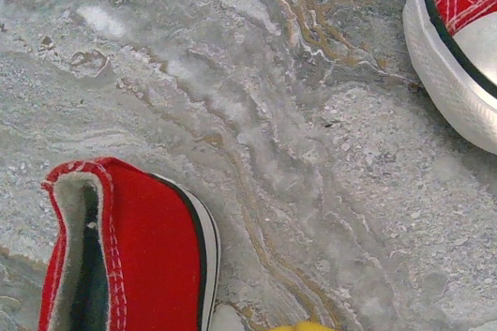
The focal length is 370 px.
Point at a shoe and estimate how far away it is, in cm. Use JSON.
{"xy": [130, 286], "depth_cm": 12.3}
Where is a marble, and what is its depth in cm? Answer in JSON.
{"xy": [272, 94], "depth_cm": 18.5}
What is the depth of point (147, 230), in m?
0.130
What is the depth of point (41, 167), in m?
0.194
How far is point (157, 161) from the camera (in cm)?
18.7
